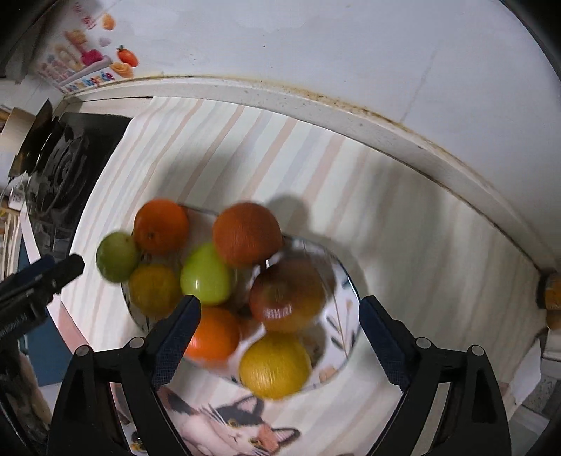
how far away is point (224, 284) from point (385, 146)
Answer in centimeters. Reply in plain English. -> From point (385, 146) to point (224, 284) it is 23.0 cm.
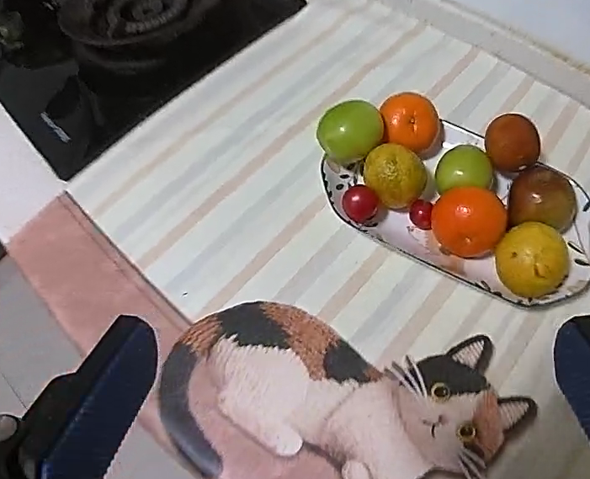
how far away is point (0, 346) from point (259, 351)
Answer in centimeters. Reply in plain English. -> From point (259, 351) to point (0, 346) it is 116.9 cm.
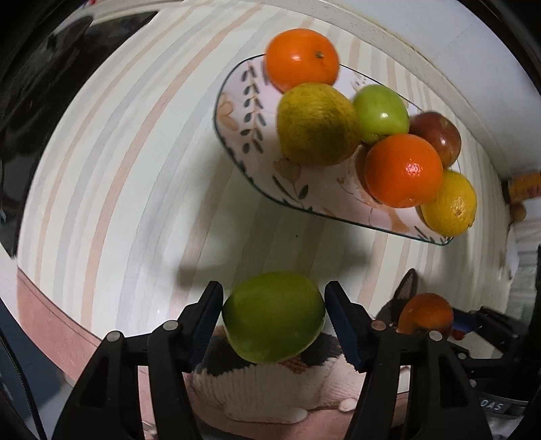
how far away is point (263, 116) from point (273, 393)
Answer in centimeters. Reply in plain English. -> From point (273, 393) to point (263, 116) it is 22.7 cm.
